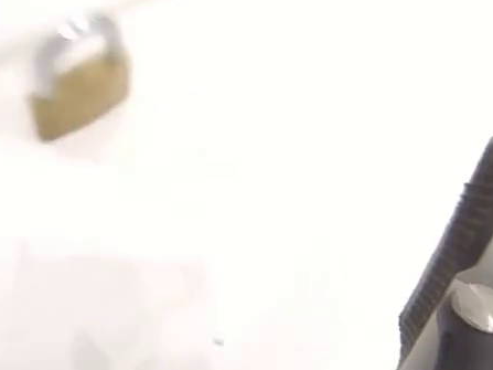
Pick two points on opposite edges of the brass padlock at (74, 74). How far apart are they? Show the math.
Actual size ≈ 3.9 cm
Edges: (34, 88), (127, 57)
Size in pixels = √((127 − 34)² + (88 − 57)²) = 98 px
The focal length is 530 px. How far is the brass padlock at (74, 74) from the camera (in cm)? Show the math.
Depth = focal length × actual size / size in pixels = 530 × 3.9 / 98 = 21.1 cm
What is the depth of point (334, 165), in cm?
24.4
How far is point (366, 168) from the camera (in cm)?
24.6
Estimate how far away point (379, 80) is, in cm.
26.4
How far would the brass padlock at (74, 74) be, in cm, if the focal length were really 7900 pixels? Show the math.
Depth = focal length × actual size / size in pixels = 7900 × 3.9 / 98 = 314.4 cm
